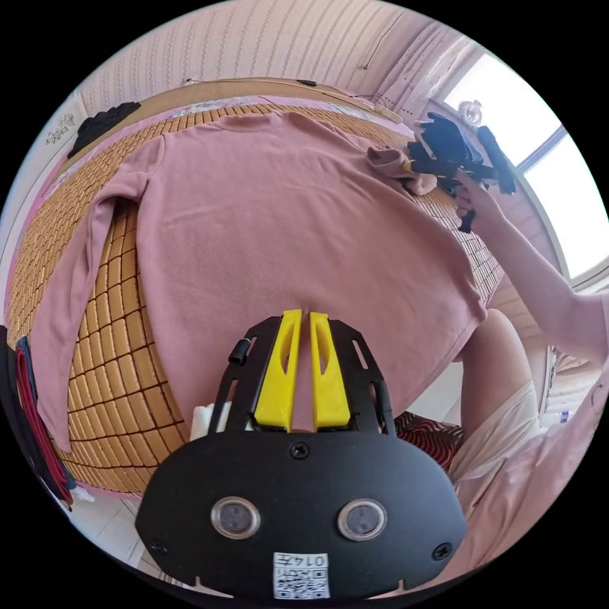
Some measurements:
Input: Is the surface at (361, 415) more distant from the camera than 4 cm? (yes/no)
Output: yes
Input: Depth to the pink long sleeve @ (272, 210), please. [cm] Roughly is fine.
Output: 23 cm
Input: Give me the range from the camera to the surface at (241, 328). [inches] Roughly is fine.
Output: 7 in
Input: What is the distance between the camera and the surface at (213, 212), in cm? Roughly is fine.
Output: 21 cm
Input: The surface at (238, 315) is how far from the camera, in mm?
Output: 185 mm
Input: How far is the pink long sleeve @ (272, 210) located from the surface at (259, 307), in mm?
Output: 142 mm
